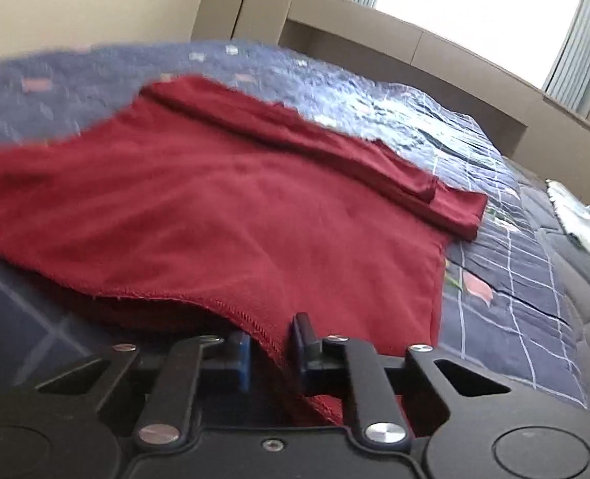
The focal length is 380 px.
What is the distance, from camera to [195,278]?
183 millimetres

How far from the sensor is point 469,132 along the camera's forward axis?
1116mm

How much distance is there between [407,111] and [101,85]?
0.842 meters

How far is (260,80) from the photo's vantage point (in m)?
0.785

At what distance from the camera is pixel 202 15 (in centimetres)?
192.1

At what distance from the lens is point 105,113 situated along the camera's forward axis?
400 millimetres

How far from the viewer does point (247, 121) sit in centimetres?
46.0

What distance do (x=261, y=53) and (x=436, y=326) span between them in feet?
3.546

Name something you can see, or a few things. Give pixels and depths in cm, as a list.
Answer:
- red garment (216, 214): 23.9 cm

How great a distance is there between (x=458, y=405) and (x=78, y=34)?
69.85 inches

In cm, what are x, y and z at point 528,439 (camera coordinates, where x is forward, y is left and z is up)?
(5.0, -4.0, -3.4)

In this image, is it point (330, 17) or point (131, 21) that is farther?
point (330, 17)

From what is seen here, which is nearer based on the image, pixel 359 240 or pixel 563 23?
pixel 359 240

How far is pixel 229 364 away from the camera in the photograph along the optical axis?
9.3cm

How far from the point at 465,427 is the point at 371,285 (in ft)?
0.705

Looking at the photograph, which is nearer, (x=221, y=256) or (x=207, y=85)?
(x=221, y=256)

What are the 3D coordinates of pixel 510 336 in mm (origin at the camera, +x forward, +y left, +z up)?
(278, -178, -81)

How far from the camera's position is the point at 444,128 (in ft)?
3.293
